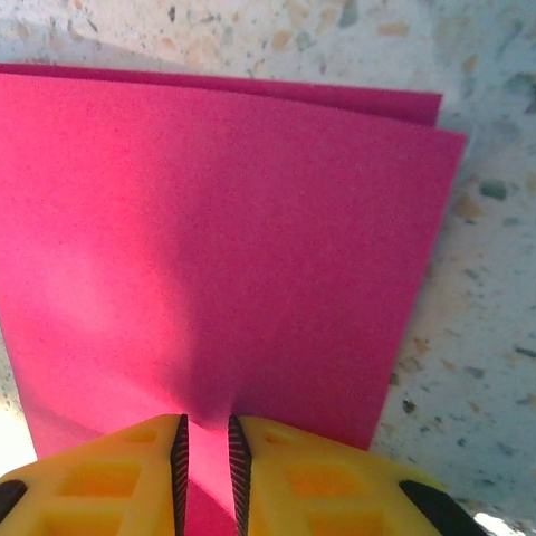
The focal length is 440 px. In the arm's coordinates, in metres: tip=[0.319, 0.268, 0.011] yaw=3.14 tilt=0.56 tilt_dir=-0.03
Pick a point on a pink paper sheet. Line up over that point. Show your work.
Pink paper sheet: pixel (206, 246)
Spot straight below the gripper: (215, 427)
Gap right in the image ~ 0.000 m
Gap up in the image ~ 0.043 m
Image right, in the arm's axes = (cos(yaw), sin(yaw)) = (cos(3.14), sin(3.14)) = (-1.000, 0.002)
Image up, in the arm's axes = (-sin(yaw), cos(yaw)) = (-0.002, -1.000)
Move = gap right * image right + gap up * image up = 0.000 * (-1.000, 0.002) + 0.043 * (-0.002, -1.000) = (0.000, -0.043) m
New position = tip + move = (0.319, 0.268) + (0.000, -0.043) = (0.319, 0.225) m
Length of the move = sqrt(0.000**2 + (-0.043)**2) = 0.043 m
Lined up already (within 0.02 m)? 0.043 >= 0.02, so no
